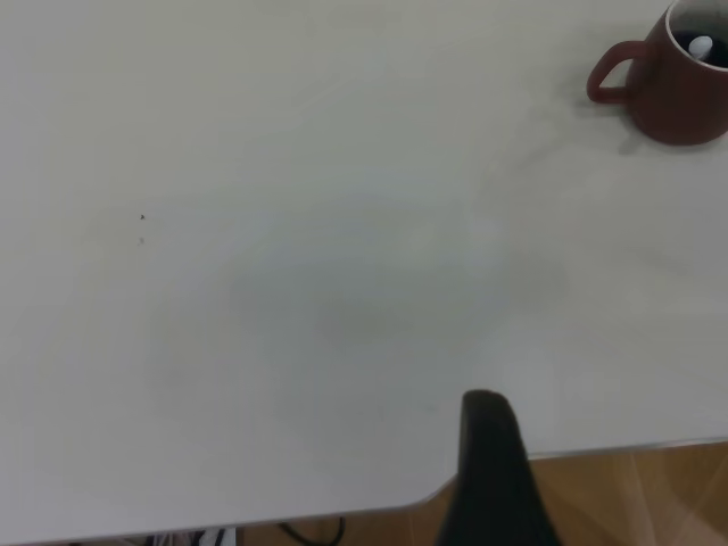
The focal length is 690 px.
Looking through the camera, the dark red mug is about 50.2 centimeters away.
